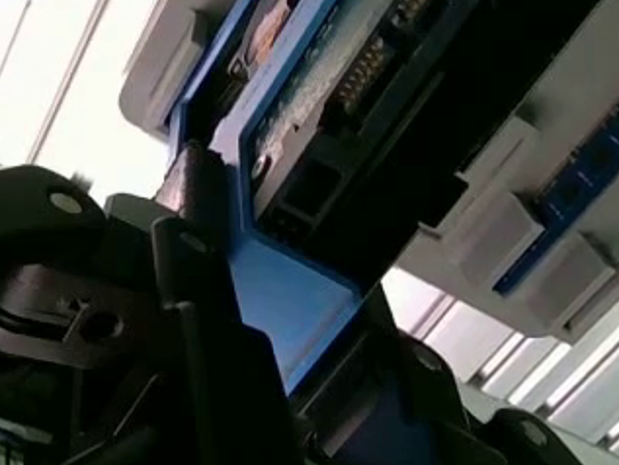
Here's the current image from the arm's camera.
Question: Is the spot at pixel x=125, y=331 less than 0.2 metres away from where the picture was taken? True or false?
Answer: true

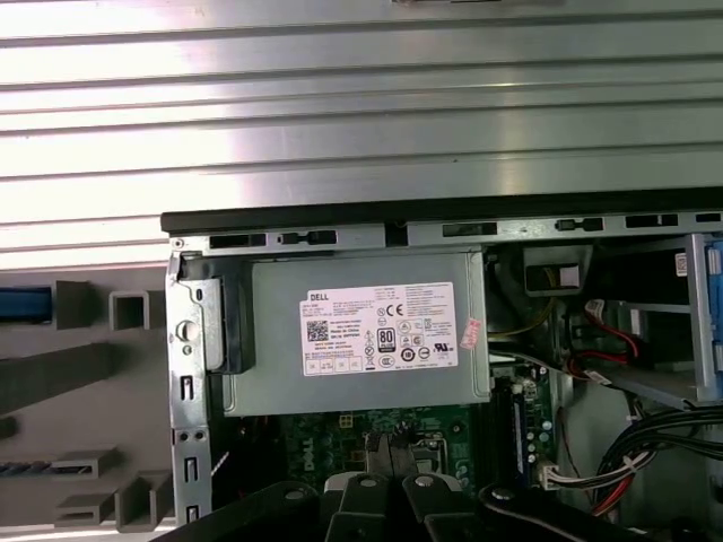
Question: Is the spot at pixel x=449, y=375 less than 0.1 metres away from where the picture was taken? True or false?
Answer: false

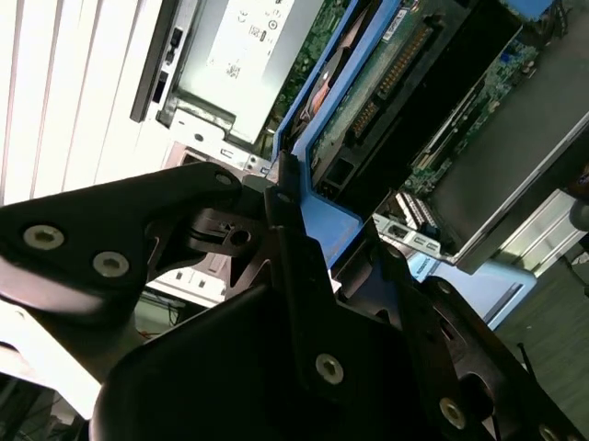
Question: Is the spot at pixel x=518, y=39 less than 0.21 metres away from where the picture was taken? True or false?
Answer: false

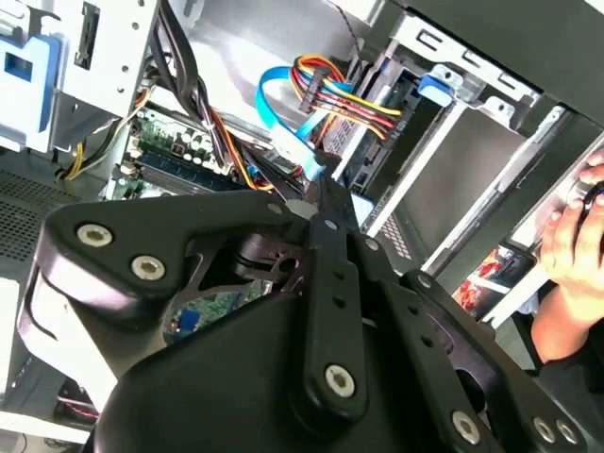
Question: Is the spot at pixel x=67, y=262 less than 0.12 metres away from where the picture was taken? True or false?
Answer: true

